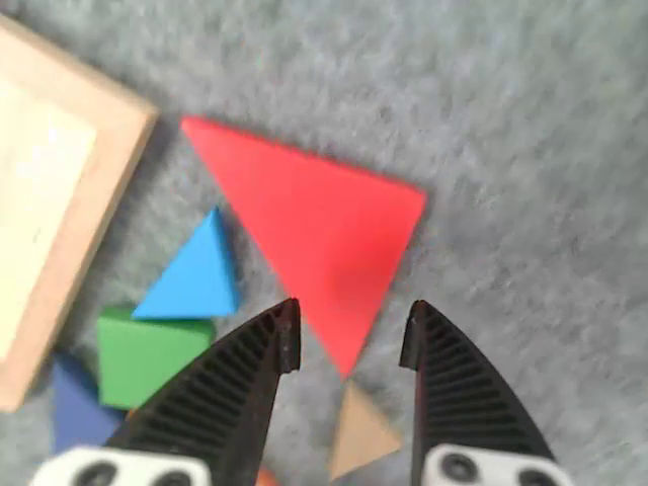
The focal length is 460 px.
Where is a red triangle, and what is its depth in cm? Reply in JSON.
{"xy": [315, 228], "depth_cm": 13.4}
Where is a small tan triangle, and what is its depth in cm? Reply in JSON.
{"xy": [359, 434], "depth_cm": 16.7}
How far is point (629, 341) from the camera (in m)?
0.159
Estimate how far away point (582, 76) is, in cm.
12.4
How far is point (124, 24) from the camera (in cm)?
11.8
